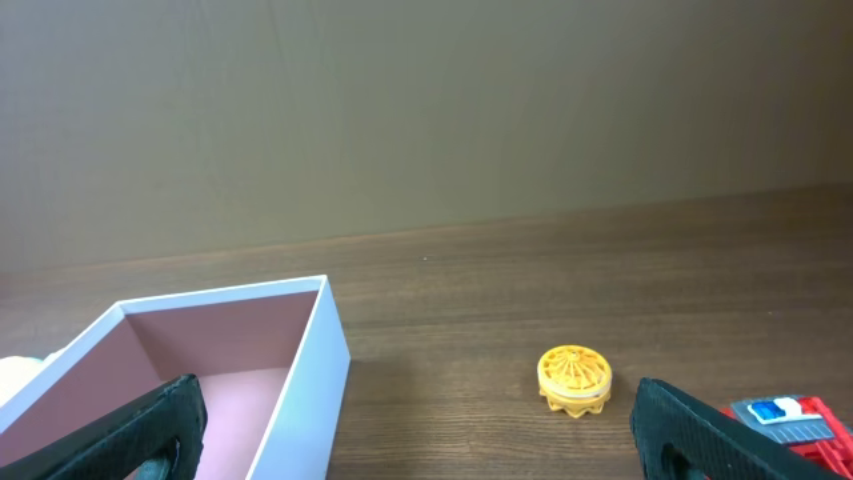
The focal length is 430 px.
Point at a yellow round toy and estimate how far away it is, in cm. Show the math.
Position in the image: (575, 380)
Endpoints: (575, 344), (575, 418)
Span in pixels = 418 - 344 = 74 px
Physical span ≈ 5.3 cm
Distance = focal length · physical span / span in pixels = 430 · 5.3 / 74 = 30.8 cm
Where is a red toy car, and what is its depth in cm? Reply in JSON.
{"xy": [783, 414], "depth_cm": 20.8}
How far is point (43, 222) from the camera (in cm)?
68.6
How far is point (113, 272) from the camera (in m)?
0.664
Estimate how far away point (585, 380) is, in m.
0.303
